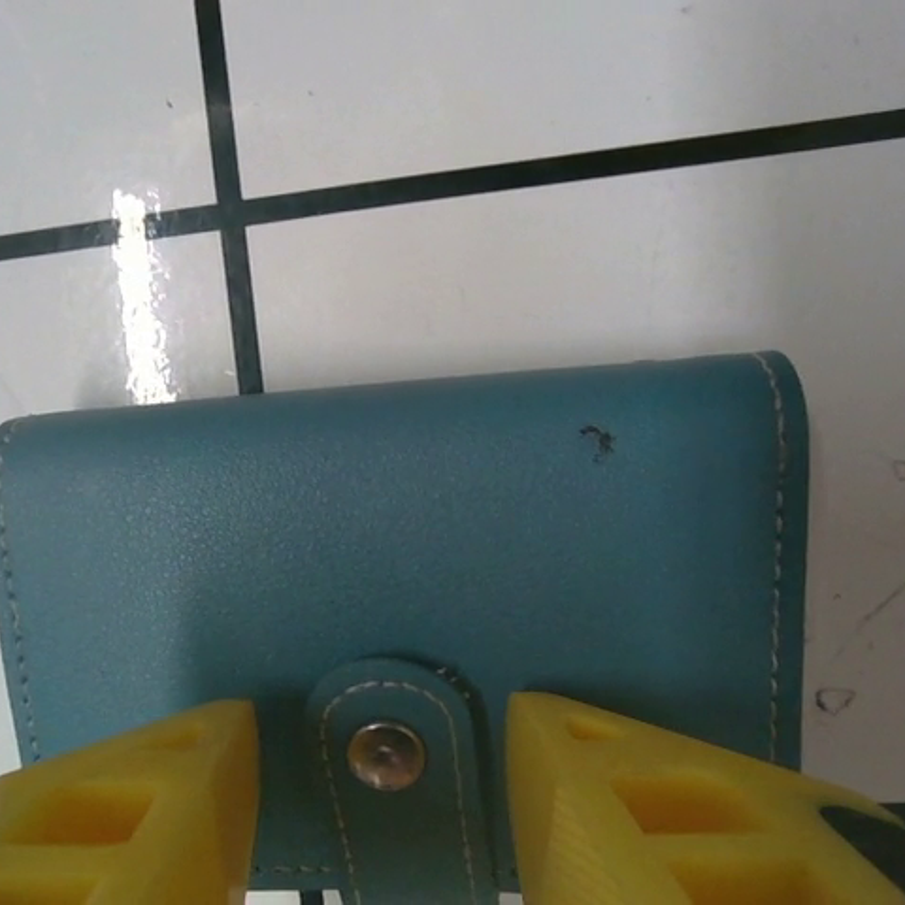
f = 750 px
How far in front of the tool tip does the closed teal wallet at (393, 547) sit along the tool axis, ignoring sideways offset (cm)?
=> 0.9 cm
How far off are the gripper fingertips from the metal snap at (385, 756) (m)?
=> 0.003 m
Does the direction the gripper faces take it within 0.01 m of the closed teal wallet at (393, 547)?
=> No
